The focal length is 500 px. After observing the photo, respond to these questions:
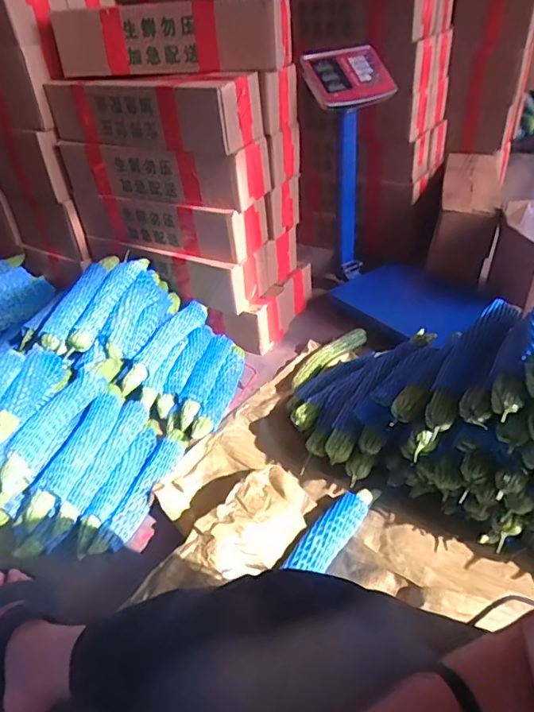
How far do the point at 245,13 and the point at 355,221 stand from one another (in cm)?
67.9

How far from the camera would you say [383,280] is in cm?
146.4

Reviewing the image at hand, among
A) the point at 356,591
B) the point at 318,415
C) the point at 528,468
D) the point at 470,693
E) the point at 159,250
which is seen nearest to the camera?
the point at 470,693

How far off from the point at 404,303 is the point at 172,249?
619 mm

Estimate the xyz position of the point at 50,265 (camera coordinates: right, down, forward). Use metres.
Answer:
(-0.651, -0.271, 1.514)

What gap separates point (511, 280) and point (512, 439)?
81.4 centimetres

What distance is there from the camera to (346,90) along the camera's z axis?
1209 mm

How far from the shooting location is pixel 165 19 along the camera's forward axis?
3.554 ft

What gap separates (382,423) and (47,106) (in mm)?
1099

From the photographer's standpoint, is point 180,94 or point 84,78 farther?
point 84,78

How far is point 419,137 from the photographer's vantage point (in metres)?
1.465

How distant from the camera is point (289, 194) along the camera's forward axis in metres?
1.271

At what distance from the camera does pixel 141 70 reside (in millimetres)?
1160

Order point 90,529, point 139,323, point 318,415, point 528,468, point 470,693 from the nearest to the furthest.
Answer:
point 470,693
point 528,468
point 90,529
point 318,415
point 139,323

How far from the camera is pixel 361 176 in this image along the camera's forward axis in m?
1.458

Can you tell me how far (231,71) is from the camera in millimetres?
1081

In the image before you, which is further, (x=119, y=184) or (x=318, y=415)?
(x=119, y=184)

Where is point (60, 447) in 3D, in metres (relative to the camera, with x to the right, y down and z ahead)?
(-0.384, 0.171, 0.936)

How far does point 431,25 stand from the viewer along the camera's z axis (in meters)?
1.401

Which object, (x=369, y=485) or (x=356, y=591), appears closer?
(x=356, y=591)

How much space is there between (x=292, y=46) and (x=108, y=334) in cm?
78.6

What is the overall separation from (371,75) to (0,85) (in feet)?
3.056

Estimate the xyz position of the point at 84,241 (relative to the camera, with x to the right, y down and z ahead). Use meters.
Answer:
(-0.514, -0.323, 1.417)
